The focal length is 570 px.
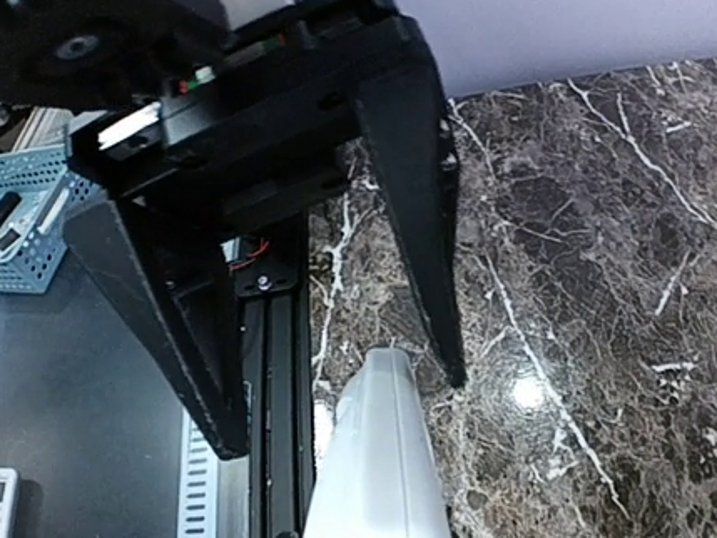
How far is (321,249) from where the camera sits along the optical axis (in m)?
0.606

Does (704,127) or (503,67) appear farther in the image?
(503,67)

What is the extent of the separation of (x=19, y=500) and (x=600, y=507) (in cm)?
55.2

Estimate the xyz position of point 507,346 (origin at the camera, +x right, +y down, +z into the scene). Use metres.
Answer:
(0.130, 0.068, 0.488)

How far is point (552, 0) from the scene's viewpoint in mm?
659

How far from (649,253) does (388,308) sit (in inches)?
10.29

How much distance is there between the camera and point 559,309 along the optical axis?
49.6 cm

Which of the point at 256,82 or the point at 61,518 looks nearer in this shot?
the point at 256,82

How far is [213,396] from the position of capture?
141mm

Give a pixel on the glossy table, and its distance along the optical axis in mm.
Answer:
(527, 391), 458 mm

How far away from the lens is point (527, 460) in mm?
424

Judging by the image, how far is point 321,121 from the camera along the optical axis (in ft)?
0.494

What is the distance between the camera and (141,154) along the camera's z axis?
0.147m

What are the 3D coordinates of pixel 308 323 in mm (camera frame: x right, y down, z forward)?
(-49, 53, 553)

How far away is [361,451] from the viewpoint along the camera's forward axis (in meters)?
0.091

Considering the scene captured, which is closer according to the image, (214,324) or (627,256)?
(214,324)

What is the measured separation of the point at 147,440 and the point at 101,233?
0.428m

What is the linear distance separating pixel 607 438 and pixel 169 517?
0.377 metres
